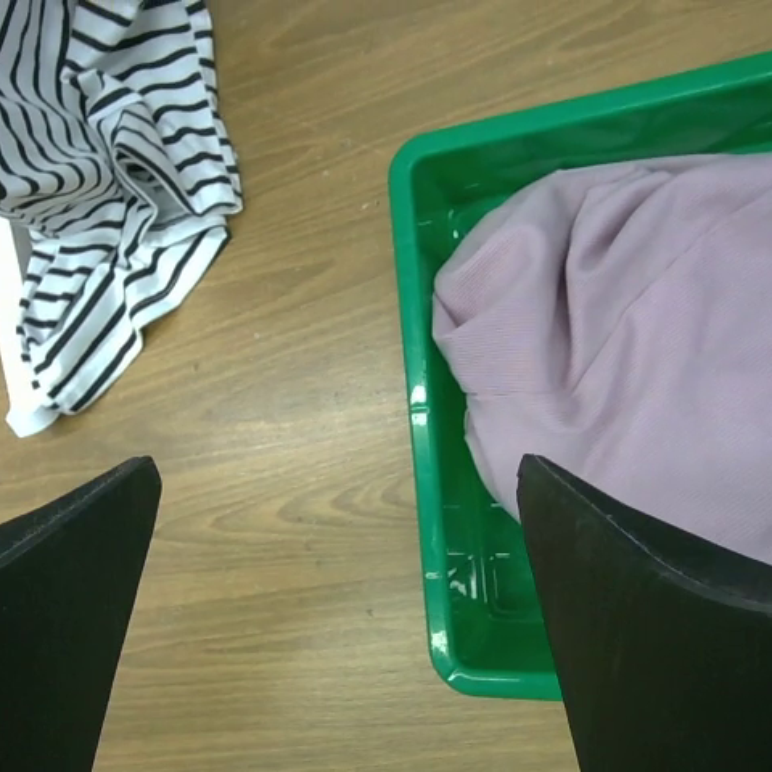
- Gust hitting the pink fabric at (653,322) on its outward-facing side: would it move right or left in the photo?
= left
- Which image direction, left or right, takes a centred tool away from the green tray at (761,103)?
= left
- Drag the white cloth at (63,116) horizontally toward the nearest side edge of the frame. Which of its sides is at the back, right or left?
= right
